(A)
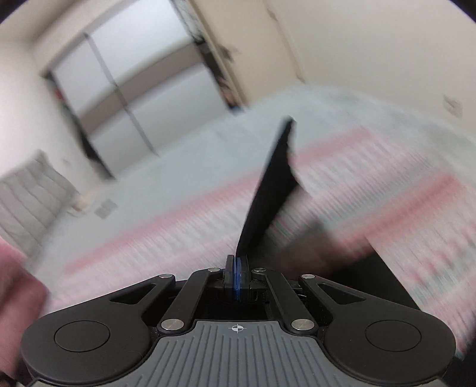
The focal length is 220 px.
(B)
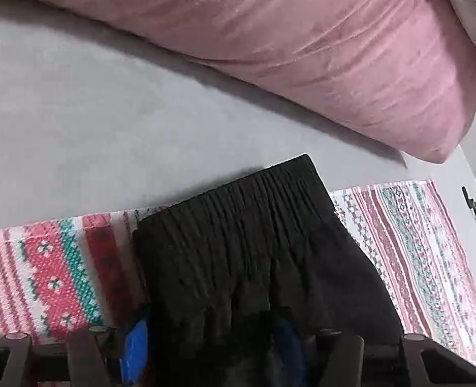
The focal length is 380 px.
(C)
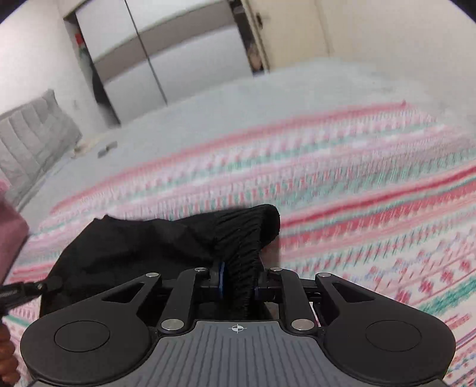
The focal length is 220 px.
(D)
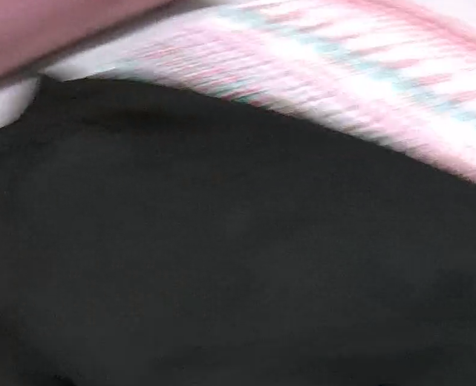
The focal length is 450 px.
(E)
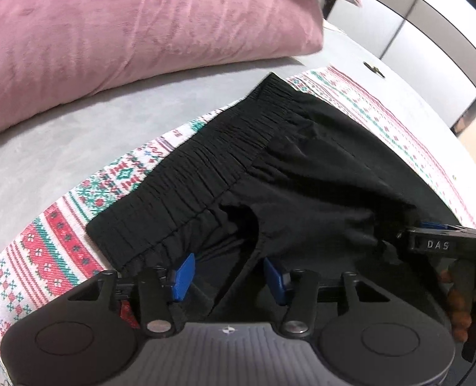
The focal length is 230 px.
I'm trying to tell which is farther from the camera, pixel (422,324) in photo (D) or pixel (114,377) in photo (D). Pixel (422,324) in photo (D)
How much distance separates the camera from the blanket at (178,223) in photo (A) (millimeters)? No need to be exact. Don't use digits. Five hundred twenty-two millimetres
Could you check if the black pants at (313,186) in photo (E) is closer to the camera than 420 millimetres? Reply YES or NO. YES
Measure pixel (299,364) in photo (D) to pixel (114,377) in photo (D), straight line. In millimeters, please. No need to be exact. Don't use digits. Fifty-seven millimetres
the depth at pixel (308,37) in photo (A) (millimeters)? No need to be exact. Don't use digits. One thousand four hundred sixty-nine millimetres
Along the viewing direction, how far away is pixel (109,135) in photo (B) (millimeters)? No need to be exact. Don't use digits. One hundred ninety-six millimetres
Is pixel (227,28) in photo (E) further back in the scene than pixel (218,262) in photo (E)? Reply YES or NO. YES
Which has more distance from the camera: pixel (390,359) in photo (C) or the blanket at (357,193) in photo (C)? The blanket at (357,193) in photo (C)
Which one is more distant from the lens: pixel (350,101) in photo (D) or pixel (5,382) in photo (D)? Pixel (350,101) in photo (D)
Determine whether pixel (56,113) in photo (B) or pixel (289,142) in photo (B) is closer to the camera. Pixel (56,113) in photo (B)
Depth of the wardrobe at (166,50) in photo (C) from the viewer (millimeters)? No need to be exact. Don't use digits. One thousand four hundred eighty-four millimetres
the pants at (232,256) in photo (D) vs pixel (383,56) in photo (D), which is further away Pixel (383,56) in photo (D)
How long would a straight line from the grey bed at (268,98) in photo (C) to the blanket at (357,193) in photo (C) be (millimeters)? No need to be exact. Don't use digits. Four hundred eighty-nine millimetres
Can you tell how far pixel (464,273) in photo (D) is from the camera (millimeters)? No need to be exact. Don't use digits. One hundred sixty millimetres
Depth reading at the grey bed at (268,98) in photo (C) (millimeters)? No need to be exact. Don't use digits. Six hundred six millimetres
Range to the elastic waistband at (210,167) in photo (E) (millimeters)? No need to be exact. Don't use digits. One hundred eighty-eight millimetres
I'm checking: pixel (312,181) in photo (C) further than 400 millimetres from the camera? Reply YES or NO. NO
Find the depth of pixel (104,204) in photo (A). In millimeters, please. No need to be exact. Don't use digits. One thousand forty-one millimetres
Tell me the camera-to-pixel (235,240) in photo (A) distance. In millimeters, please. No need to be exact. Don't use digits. Three hundred ninety-one millimetres
